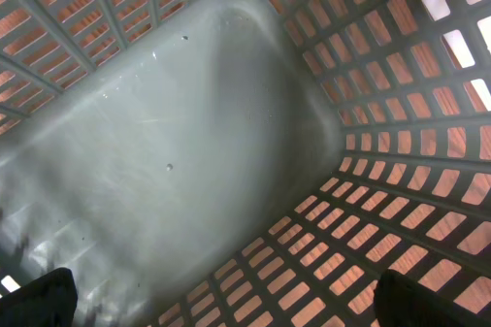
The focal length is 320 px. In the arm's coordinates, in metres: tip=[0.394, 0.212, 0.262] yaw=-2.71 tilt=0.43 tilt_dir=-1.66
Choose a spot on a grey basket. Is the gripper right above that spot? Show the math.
Grey basket: pixel (161, 166)
Going straight down, the gripper lands at: (169, 186)
Offset right in the picture ≈ -0.008 m
Offset up in the picture ≈ 0.021 m
Picture right, in the arm's axes = (cos(yaw), sin(yaw)) = (cos(-2.71), sin(-2.71)) = (-0.908, -0.418)
Picture up, in the arm's axes = (-sin(yaw), cos(yaw)) = (0.418, -0.908)
Move = offset right × picture right + offset up × picture up = -0.008 × (-0.908, -0.418) + 0.021 × (0.418, -0.908) = (0.016, -0.016) m
Goal = tip + move = (0.394, 0.212) + (0.016, -0.016) = (0.410, 0.196) m
Length of the move = √(0.016² + (-0.016)²) = 0.023 m
Lined up (within 0.02 m)? 0.023 ≥ 0.02, so no
